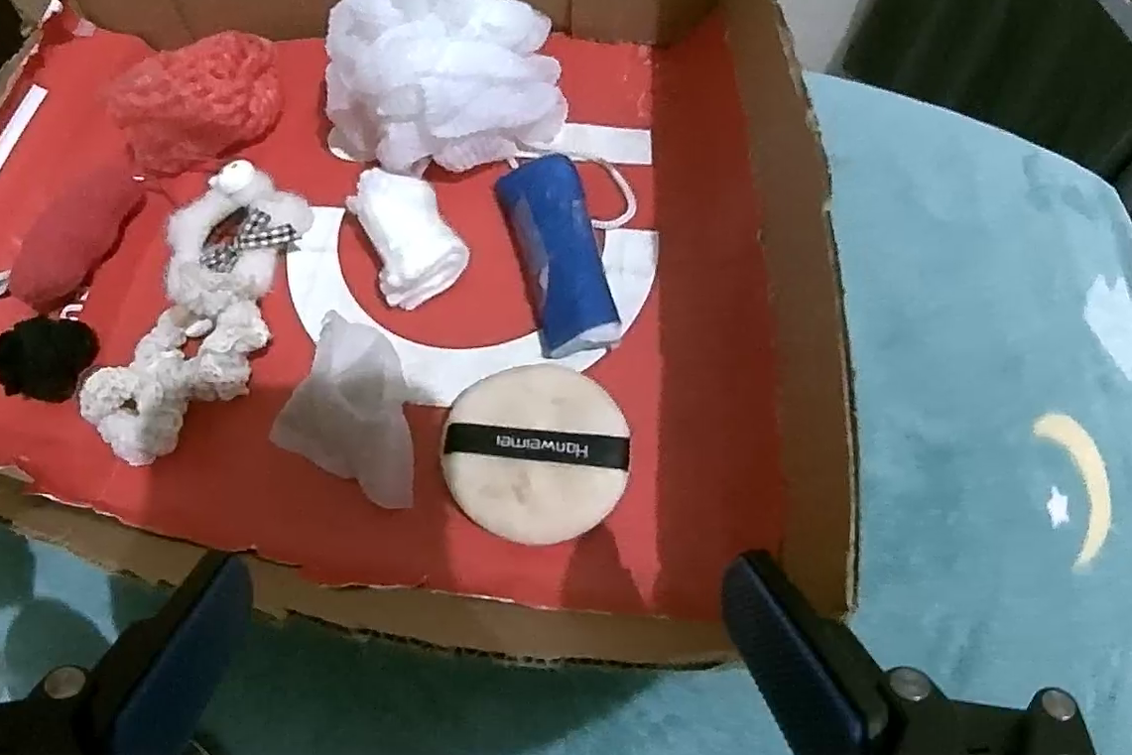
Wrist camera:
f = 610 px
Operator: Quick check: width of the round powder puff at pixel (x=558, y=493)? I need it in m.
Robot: The breadth of the round powder puff at pixel (x=558, y=493) is about 0.052 m.
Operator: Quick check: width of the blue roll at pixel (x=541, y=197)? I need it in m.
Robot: The breadth of the blue roll at pixel (x=541, y=197) is about 0.025 m.
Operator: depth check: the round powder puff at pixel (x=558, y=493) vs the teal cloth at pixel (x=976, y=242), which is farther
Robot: Out of the round powder puff at pixel (x=558, y=493) and the teal cloth at pixel (x=976, y=242), the one further from the camera is the teal cloth.
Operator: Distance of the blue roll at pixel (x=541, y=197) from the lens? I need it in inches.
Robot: From where the picture was taken, the blue roll at pixel (x=541, y=197) is about 7.9 in away.
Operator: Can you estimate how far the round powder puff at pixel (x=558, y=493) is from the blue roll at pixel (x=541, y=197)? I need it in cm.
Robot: The real-world distance between the blue roll at pixel (x=541, y=197) and the round powder puff at pixel (x=558, y=493) is approximately 10.0 cm.
